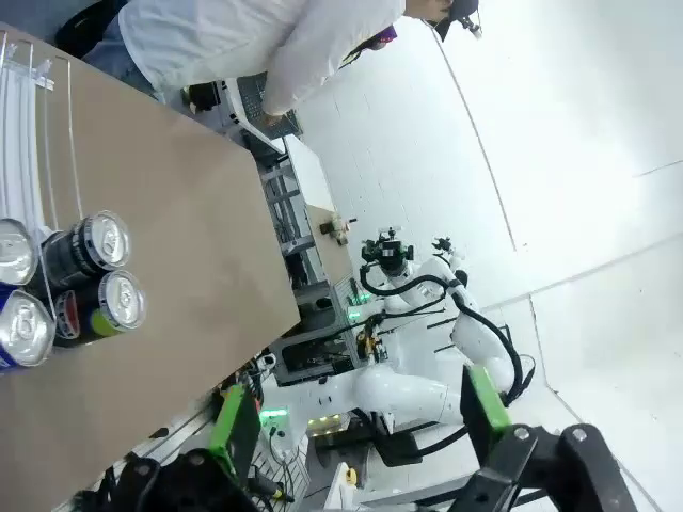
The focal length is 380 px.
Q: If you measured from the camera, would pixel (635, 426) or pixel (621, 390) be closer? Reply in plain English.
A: Closer: pixel (635, 426)
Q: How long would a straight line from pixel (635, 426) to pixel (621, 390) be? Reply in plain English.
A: It comes to 81.5 cm.
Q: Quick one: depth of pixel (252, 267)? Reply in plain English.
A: Looks like 99.6 cm.
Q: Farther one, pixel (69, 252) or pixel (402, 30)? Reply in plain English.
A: Pixel (402, 30), it's more distant.
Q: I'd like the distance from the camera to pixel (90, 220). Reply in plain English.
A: Approximately 29.6 cm.
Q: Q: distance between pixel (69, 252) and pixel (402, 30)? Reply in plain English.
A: Best guess: 508.6 cm.
